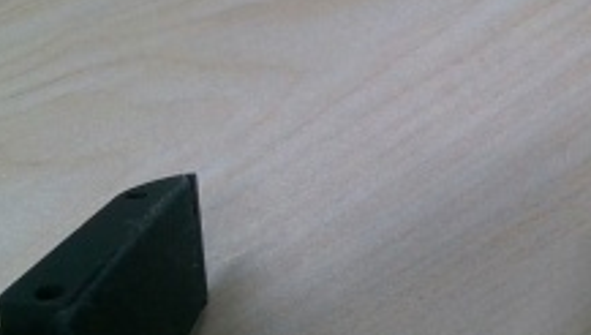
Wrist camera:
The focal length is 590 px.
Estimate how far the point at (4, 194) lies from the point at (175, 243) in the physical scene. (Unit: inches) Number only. 2
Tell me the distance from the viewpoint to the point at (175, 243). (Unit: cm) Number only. 8
